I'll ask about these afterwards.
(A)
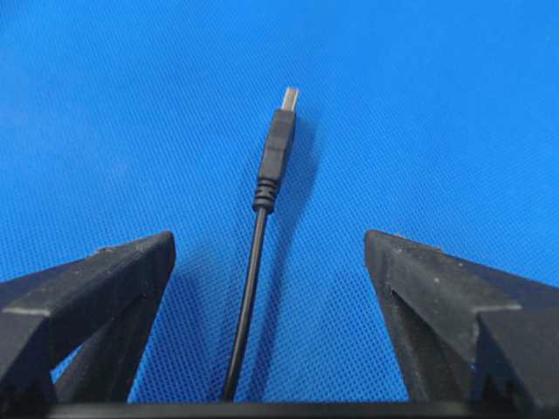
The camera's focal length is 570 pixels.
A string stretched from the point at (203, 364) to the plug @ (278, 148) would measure 69 millimeters.
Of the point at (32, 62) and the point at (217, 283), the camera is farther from the point at (32, 62).
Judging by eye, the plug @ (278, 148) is 177 millimeters from the camera.
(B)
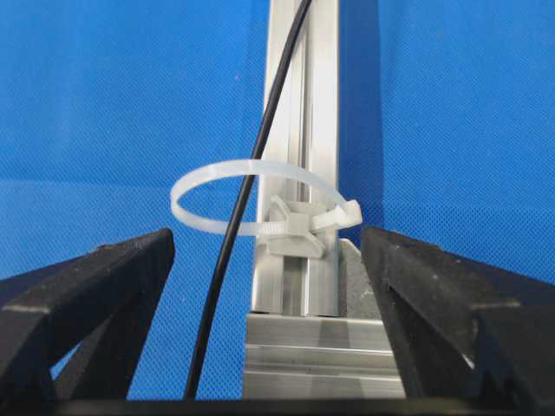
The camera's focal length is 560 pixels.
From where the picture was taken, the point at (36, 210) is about 228 millimeters away.
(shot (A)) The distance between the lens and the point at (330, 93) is 205 millimeters.
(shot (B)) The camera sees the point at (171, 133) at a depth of 244 millimeters.
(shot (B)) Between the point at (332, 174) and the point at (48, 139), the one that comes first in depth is the point at (332, 174).
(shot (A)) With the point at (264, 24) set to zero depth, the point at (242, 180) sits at -37 millimeters.
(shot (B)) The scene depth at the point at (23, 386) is 73 millimeters.
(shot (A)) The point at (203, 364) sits 156 millimeters from the camera.
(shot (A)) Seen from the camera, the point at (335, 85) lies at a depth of 208 millimeters.
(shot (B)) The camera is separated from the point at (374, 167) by 239 millimeters.
